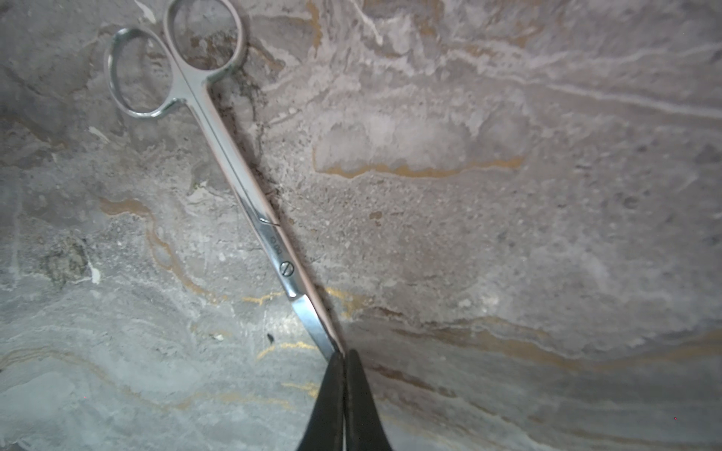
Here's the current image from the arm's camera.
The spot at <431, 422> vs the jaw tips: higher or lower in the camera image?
lower
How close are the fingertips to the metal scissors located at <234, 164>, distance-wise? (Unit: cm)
8.2 centimetres
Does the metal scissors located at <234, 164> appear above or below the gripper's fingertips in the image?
above
